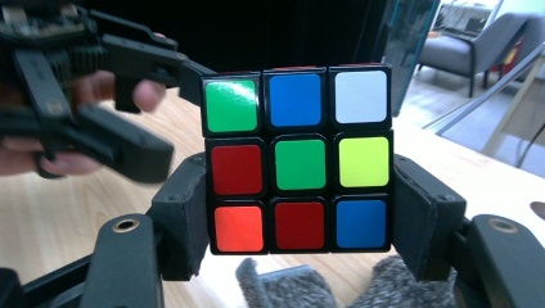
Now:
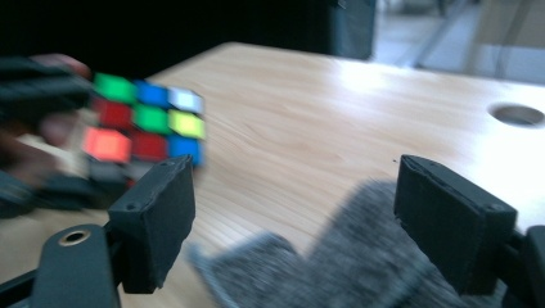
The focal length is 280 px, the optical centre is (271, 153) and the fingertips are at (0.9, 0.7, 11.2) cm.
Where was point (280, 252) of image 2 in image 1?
[317, 289]
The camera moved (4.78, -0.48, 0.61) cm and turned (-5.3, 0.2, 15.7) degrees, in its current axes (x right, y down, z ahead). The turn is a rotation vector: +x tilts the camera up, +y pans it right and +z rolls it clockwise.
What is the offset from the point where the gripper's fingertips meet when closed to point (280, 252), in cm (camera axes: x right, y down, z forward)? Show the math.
In image 1: (317, 289)
Lens distortion: small
Corrected for the turn = (317, 289) rotated by (5.3, -0.2, -15.7) degrees = (345, 242)
Disparity in x = 345 - 280 = 65 px
Pixels from centre = 345 - 271 = 74 px
Depth = (focal length · move right - pixels from centre · move ahead) / disparity = (280 · 4.78 - 74 · 0.61) / 65 = (1338.4 - 45.14) / 65 = 1293.26 / 65 = 19.9 cm
Right of the camera = (x - centre x) · depth / focal length = (280 - 271) · 19.9 / 280 = 0.6 cm
Down from the camera = (y - centre y) · depth / focal length = (252 - 153) · 19.9 / 280 = 7.0 cm
From the fingertips = (right, down, depth) - fingertips = (0.6, 7.0, 19.9) - (0.9, 0.7, 11.2) = (-0.3, 6.3, 8.7) cm
Between the fingers? no
